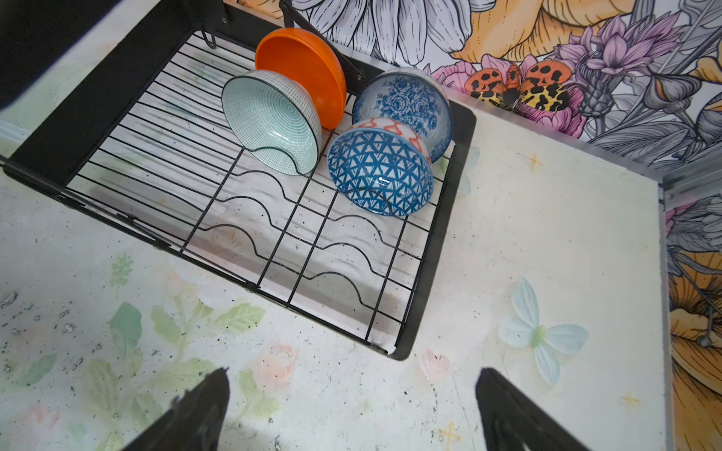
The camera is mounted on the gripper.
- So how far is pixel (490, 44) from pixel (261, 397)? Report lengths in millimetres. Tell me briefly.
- It comes to 513 millimetres.
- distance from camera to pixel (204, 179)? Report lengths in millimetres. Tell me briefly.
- It's 316 millimetres away.
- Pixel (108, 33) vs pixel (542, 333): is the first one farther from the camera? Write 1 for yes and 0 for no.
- 1
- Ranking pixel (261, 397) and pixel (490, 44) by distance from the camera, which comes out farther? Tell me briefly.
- Pixel (490, 44) is deeper.
